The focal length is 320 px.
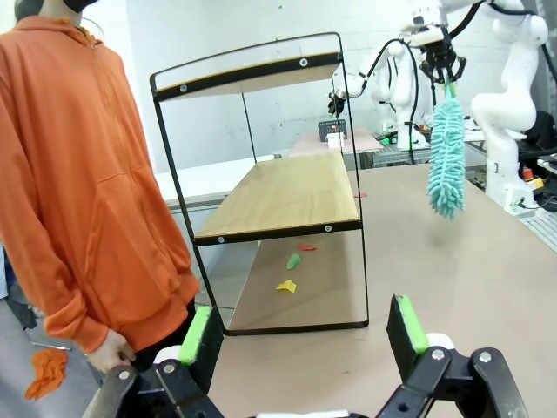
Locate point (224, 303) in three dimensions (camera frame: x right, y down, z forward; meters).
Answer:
(-0.094, 0.153, 0.518)

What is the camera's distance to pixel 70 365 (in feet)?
4.788

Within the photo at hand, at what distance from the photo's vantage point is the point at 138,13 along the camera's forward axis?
5.614 ft

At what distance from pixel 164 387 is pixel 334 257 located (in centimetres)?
52.6

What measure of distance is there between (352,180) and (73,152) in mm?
818

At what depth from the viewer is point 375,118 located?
316.8 cm

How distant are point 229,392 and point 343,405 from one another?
0.442 feet

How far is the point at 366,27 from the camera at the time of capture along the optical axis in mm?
3050

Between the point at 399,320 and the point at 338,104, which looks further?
the point at 338,104

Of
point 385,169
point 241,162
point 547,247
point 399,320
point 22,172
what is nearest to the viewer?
point 399,320

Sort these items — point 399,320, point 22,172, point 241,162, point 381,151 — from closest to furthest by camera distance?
point 399,320 < point 22,172 < point 241,162 < point 381,151

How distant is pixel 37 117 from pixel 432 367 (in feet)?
1.749

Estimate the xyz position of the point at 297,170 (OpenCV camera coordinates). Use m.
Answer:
(0.034, -0.082, 0.588)

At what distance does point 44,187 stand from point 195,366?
1.493 ft

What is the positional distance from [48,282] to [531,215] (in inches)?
49.61

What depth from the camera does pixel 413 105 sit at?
5.944 feet

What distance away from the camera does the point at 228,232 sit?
372mm

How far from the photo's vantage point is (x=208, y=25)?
121.55 inches

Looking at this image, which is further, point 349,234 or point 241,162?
point 241,162

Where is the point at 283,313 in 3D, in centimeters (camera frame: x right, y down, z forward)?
(0.6, 15.0, 46.1)

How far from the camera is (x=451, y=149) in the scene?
21.35 inches

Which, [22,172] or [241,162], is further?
[241,162]

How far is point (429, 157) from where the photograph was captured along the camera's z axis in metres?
1.864
